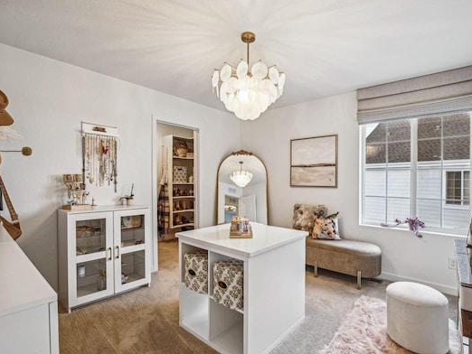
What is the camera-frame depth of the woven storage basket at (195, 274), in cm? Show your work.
Edges: (200, 250), (200, 293)
True size across the line of sight ≈ 35.3 cm
Size in the image = 293 − 250 = 43 px
Focal length ≈ 240 px
Depth = focal length × true size ÷ size in the image = 240 × 35.3 ÷ 43 = 197.0 cm
